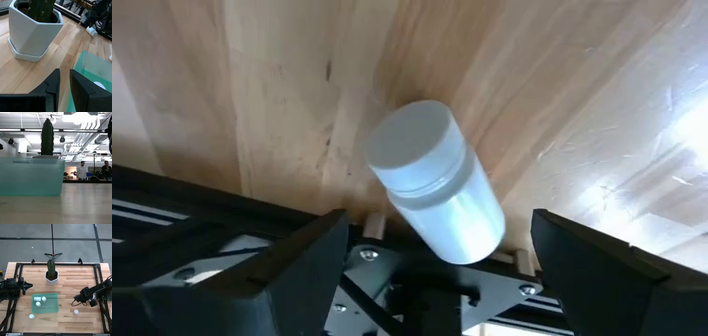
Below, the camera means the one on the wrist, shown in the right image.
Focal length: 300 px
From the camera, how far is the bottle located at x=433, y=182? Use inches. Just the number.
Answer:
4
